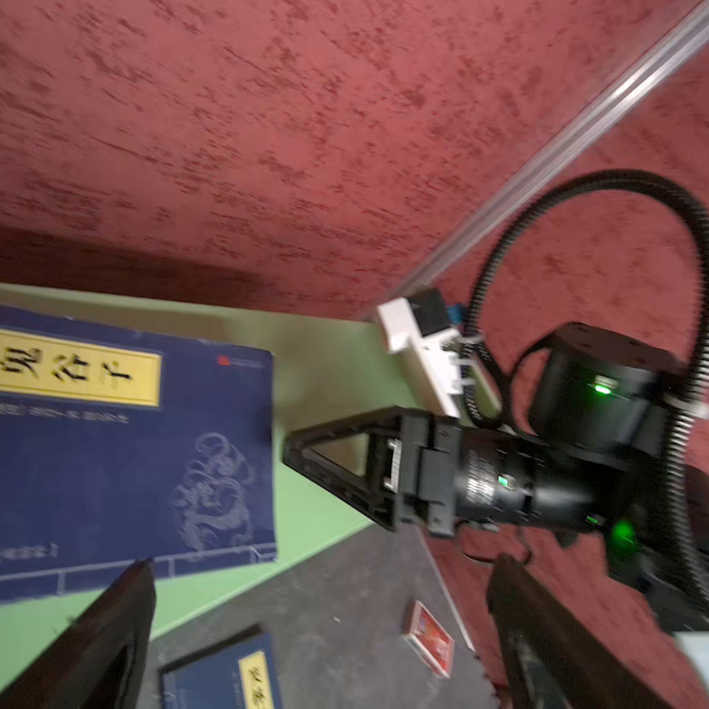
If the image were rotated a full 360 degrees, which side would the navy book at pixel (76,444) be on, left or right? left
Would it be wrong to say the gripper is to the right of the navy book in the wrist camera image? no
